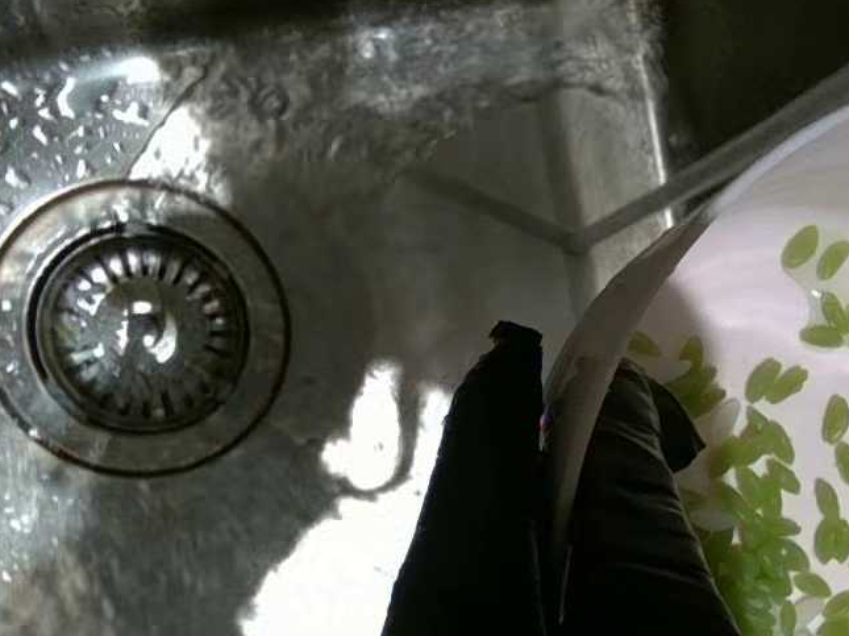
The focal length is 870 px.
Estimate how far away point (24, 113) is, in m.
0.305
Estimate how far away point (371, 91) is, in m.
0.332
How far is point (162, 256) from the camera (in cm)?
32.5
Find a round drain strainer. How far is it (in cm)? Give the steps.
Position in the image: (133, 311)
Opposite edges: (132, 183), (132, 473)
Size in pixels = 473 − 183 = 290 px
Actual size ≈ 10.9 cm
Distance = focal length × actual size ÷ size in pixels = 870 × 10.9 ÷ 290 = 32.7 cm
